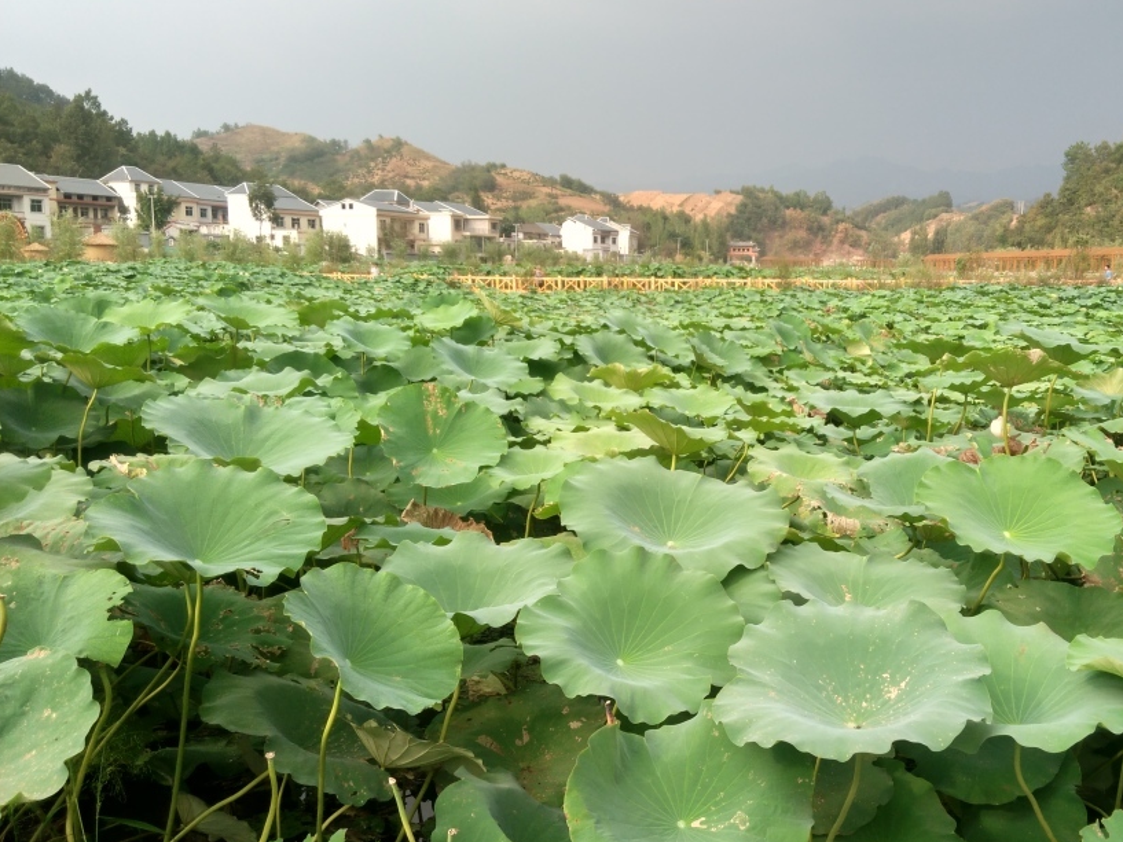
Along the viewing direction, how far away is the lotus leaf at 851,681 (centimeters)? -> 199.3
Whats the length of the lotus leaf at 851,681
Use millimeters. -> 513
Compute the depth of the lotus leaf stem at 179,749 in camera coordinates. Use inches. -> 79.9
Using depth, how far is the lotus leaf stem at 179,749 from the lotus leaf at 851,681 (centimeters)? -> 138.8
